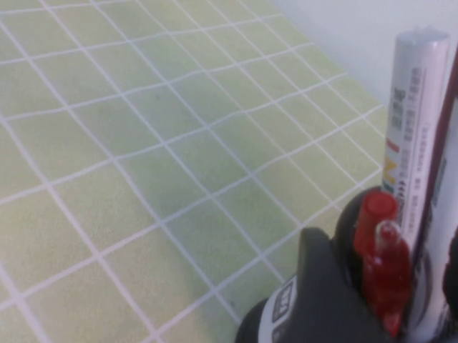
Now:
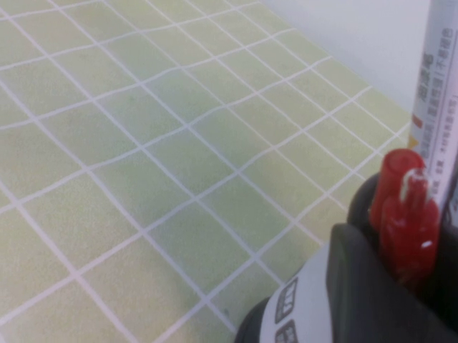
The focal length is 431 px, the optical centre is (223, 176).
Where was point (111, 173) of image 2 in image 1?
[135, 165]
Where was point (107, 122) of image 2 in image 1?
[134, 117]
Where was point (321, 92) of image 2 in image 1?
[334, 106]
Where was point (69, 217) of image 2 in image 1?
[94, 202]
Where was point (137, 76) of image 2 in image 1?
[164, 76]
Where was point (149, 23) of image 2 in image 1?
[178, 26]
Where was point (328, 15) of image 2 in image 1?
[347, 33]
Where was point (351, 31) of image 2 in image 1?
[367, 50]
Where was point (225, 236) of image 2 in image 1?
[236, 234]
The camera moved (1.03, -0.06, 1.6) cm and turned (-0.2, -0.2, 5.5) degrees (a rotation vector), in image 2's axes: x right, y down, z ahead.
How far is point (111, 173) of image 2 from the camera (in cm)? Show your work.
Match in image 1: (135, 165)
Lens distortion: small
With the camera's turn undone = (135, 165) rotated by (0.2, 0.2, -5.5) degrees = (136, 172)
Disparity in x = 136 - 111 = 25 px
Pixels from centre = 136 - 223 = -87 px
Depth = (focal length * move right - pixels from centre * move ahead) / disparity = (431 * 1.03 - (-87) * 1.6) / 25 = (443.93 - (-139.2)) / 25 = 583.13 / 25 = 23.3 cm
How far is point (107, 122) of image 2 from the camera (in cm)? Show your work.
Match in image 1: (134, 117)
Lens distortion: small
With the camera's turn undone = (134, 117) rotated by (0.2, 0.2, -5.5) degrees = (130, 124)
Disparity in x = 130 - 107 = 23 px
Pixels from centre = 130 - 223 = -93 px
Depth = (focal length * move right - pixels from centre * move ahead) / disparity = (431 * 1.03 - (-93) * 1.6) / 23 = (443.93 - (-148.8)) / 23 = 592.73 / 23 = 25.8 cm
